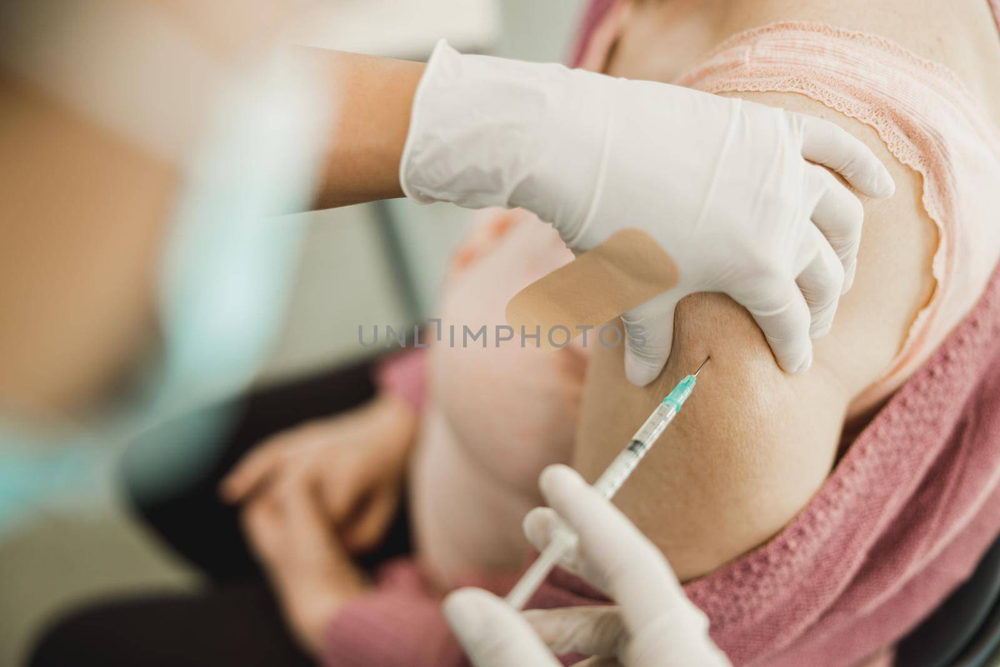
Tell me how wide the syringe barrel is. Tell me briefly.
Looks like 7 millimetres.
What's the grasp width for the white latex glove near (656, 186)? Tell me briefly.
About 111 millimetres, judging by the image.
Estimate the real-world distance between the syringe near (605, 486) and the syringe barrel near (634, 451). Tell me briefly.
roughly 20 millimetres
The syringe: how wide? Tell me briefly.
The syringe: about 9 millimetres.
